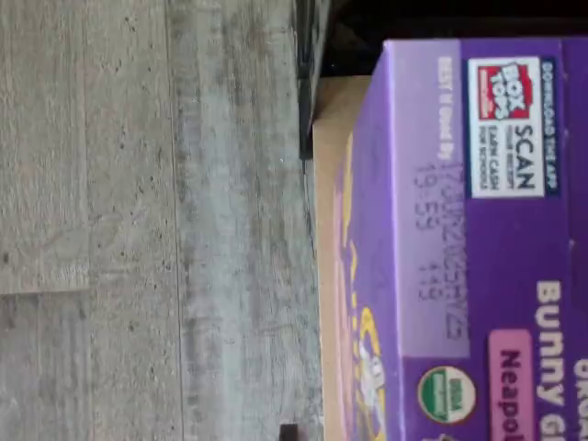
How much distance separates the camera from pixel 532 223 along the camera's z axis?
0.10 meters

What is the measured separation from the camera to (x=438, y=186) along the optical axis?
9.8 centimetres

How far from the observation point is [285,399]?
365mm

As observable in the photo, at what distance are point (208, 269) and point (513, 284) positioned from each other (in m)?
0.29

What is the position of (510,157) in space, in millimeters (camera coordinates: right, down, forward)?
(37, -13, 98)

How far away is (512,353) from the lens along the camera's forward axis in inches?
3.80

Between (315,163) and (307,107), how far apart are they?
43 mm

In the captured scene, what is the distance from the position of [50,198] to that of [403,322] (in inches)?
12.82

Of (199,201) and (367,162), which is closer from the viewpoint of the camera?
(367,162)

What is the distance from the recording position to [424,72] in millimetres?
99

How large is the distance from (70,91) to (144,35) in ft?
0.20

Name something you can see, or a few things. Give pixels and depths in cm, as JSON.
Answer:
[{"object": "tan shelf board", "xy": [331, 110], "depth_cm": 30.2}]

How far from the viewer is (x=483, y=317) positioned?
0.10 metres

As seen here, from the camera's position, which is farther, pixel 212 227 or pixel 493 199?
pixel 212 227

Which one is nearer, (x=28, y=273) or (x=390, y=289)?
(x=390, y=289)

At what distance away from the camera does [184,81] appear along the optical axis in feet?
1.23

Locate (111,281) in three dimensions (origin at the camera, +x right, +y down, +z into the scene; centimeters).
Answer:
(-12.4, 3.3, 36.3)

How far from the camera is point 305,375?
1.201ft
